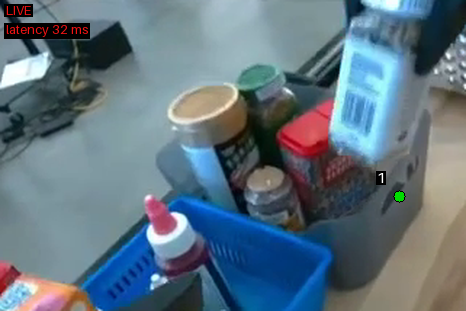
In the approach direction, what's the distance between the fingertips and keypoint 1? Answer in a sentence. The forward offset of keypoint 1 from the gripper's fingertips along the gripper's pointing direction is 0.222 m.
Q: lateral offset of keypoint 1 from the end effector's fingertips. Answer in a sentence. Relative to the jaws, the side-to-side position of keypoint 1 is 0.062 m to the right.
